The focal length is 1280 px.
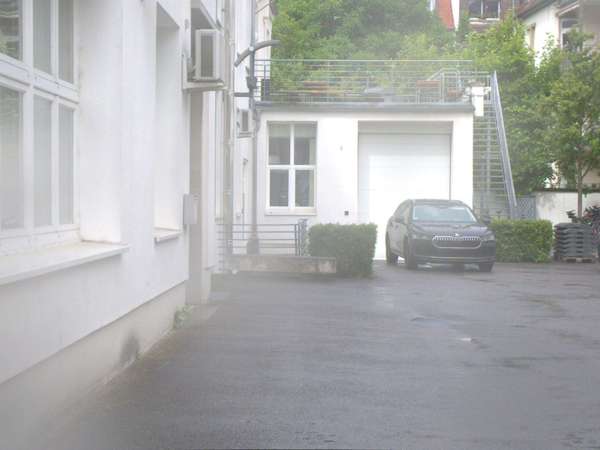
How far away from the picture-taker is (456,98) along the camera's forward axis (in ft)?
123

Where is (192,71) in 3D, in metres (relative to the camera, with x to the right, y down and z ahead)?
(-1.11, -1.58, 13.28)

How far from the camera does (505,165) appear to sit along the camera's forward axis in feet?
142

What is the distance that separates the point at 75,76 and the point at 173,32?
11.5 feet

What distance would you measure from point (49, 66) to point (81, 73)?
0.26 meters

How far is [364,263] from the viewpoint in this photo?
76.6 ft

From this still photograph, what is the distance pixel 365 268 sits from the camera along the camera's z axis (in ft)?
76.8

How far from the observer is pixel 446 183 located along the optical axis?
33.9 metres

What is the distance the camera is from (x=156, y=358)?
1117 centimetres

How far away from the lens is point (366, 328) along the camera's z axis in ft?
47.8

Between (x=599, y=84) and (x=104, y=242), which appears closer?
(x=104, y=242)

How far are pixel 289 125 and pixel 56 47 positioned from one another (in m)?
25.0

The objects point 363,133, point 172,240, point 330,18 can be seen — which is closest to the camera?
point 172,240

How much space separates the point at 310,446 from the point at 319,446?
0.20ft

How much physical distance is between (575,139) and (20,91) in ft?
107

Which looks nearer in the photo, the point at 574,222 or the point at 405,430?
the point at 405,430

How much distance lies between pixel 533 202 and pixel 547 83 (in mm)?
4413

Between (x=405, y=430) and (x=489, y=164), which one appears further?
(x=489, y=164)

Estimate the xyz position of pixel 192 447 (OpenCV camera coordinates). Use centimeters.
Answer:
(-61, 125, 728)

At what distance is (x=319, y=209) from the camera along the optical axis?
3365cm

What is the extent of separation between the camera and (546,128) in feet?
147

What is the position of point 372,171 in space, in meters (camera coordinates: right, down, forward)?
(1.92, -1.41, 33.92)

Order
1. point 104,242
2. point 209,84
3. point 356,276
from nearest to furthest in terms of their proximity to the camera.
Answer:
point 104,242, point 209,84, point 356,276
